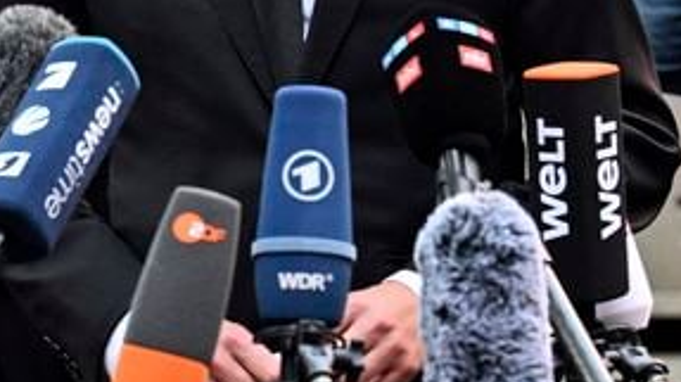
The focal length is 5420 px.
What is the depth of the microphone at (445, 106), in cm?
609.1
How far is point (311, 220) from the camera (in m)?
6.066
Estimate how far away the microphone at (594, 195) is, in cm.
630.3
